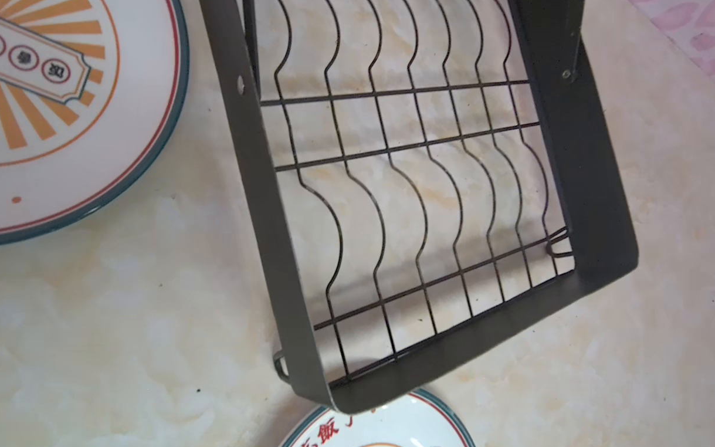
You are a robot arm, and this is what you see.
[request] Quick one: depth of the spot at pixel 89,249?
1. 91 mm 2. 417 mm 3. 890 mm 4. 195 mm
[reply] 4
[request] Estimate the camera's range to the spot at pixel 454,244.
1. 177 mm 2. 306 mm
[reply] 2
[request] Which one's nearer, the spot at pixel 671,328 or the spot at pixel 4,445?
1. the spot at pixel 4,445 2. the spot at pixel 671,328
[reply] 1
[request] Looking at this photo, would you say the spot at pixel 650,227 is nearer to the camera than the spot at pixel 21,370?
1. Yes 2. No
[reply] 2
[request] Find the distance between the spot at pixel 671,328 and the spot at pixel 115,365.
1. 552 mm 2. 356 mm
[reply] 1
